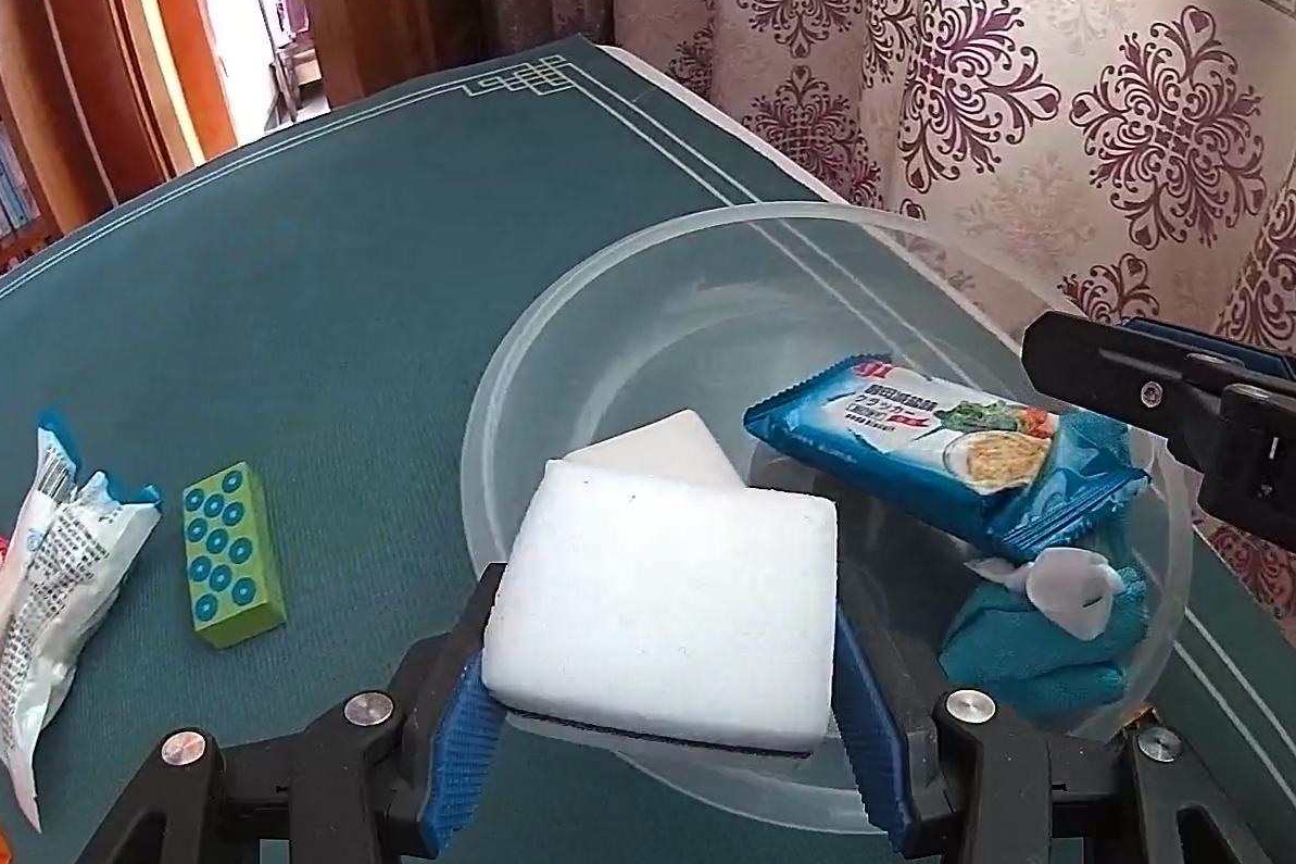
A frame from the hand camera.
Input: If a vertical line is drawn on the image halfway between the green studded block seen at (233, 568) and the white sponge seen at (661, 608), is the white sponge to its left or right?
[A] right
[B] left
Output: [A]
Input: If the arm carries something sideways from the white sponge to the green studded block seen at (233, 568), which direction does it move across the picture, right or left?
[A] right
[B] left
Output: [B]
Input: If a background remover erased everything farther away than the nearer of the green studded block seen at (233, 568) and the white sponge, would the green studded block seen at (233, 568) survive?
[A] no
[B] yes
Output: [A]
